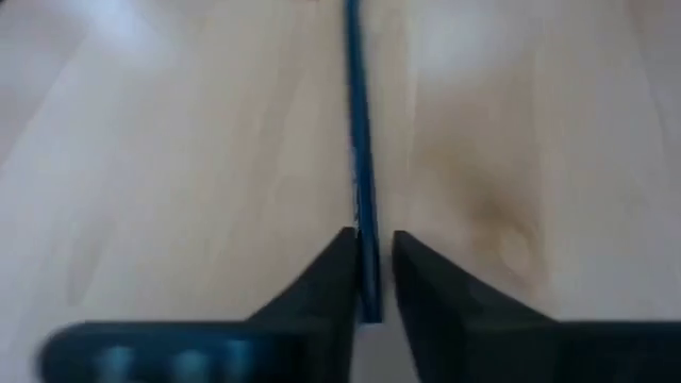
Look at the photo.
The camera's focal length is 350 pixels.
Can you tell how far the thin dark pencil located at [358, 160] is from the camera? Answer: Around 0.084 m
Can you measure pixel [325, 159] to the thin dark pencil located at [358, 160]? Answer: Around 0.008 m
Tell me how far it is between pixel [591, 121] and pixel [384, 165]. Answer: Around 0.058 m
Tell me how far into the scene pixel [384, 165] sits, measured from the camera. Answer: Around 0.083 m
